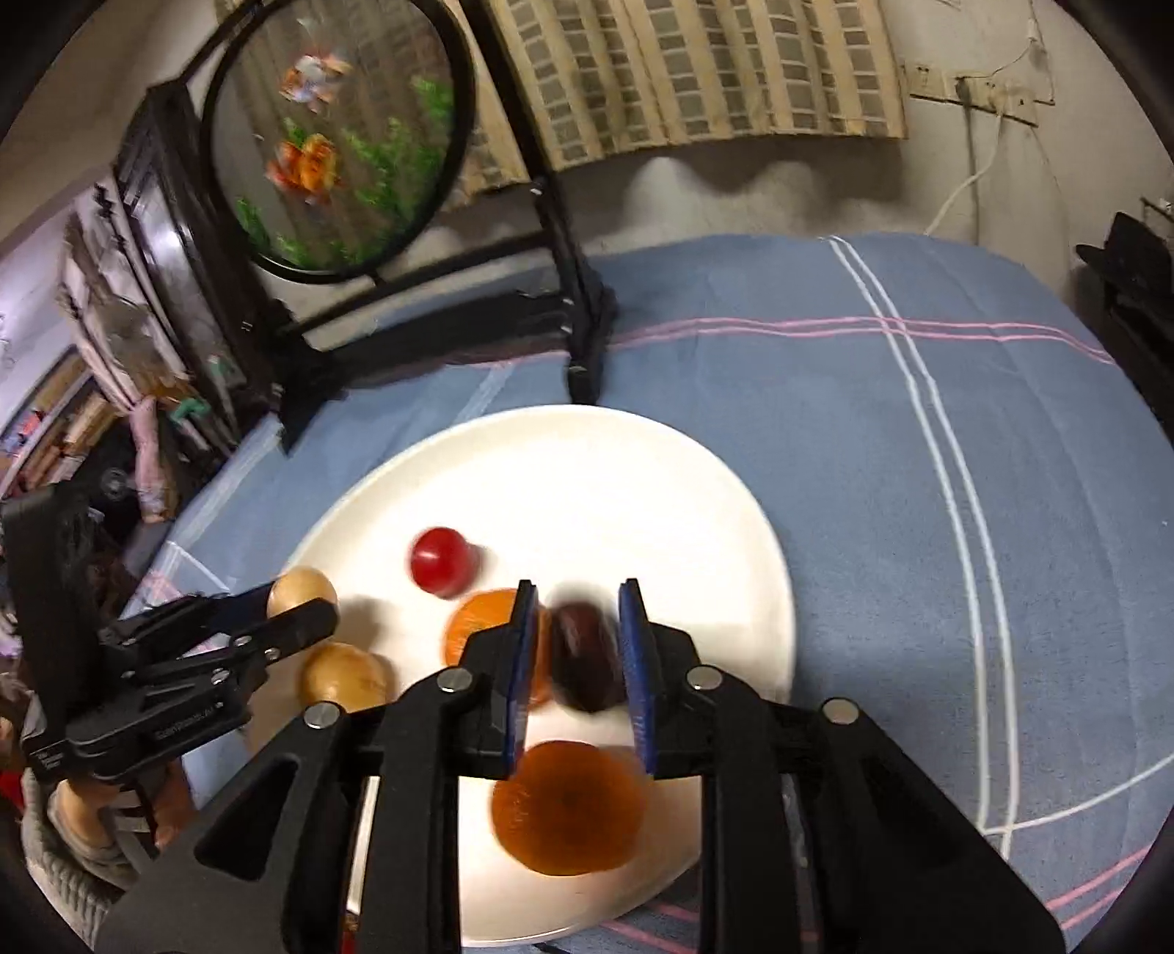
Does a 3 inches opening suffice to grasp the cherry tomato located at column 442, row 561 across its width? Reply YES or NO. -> YES
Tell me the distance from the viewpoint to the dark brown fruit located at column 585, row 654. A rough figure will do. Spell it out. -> five inches
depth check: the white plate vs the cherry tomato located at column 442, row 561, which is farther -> the white plate
